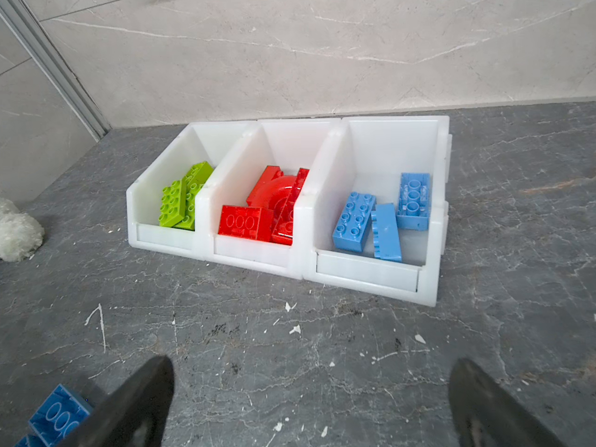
In the gripper's forward direction, the gap from the tips to the red studded plastic brick at <242, 222> measures 22.9 centimetres.
Right now, the pale blue lego at <348, 235> is 23.3 centimetres from the gripper tips.
The left/right gap between the gripper fingers and the red studded plastic brick at <242, 222> measures 7.2 centimetres left.
The lateral move that lines the hand up with the lime green lego at <177, 206> is 16.3 centimetres left.
